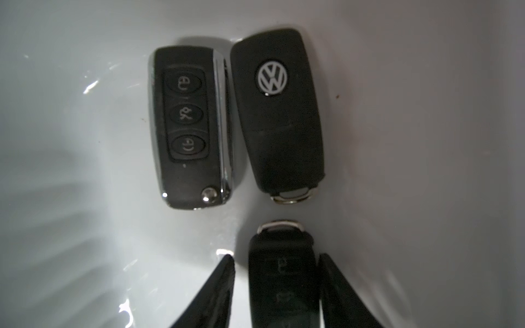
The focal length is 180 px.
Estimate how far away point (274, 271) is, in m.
0.076
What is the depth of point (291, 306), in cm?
7.5
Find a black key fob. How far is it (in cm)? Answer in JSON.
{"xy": [270, 66], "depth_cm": 7.4}
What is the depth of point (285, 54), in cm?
7.3
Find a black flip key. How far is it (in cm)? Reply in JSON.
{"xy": [281, 257], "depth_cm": 7.7}
